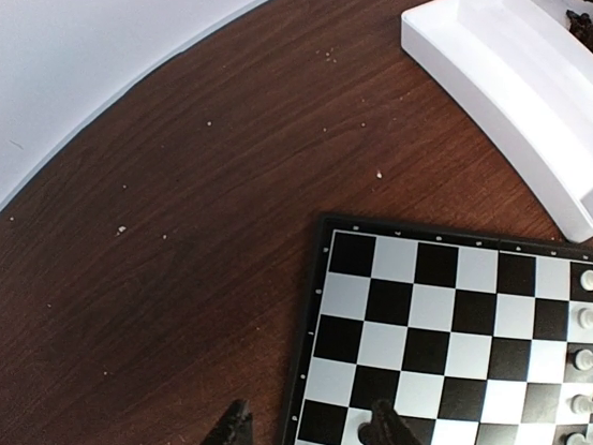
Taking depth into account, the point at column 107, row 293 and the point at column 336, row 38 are 357 mm apart.
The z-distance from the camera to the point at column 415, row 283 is 248 mm.
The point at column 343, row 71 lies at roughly 344 mm from the camera.
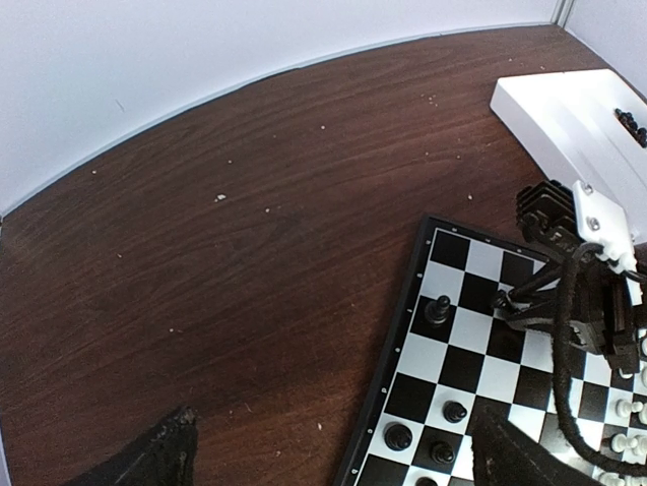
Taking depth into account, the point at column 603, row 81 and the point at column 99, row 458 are 822 mm apart.
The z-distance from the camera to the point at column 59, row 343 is 277 mm.
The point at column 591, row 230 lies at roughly 129 mm from the camera.
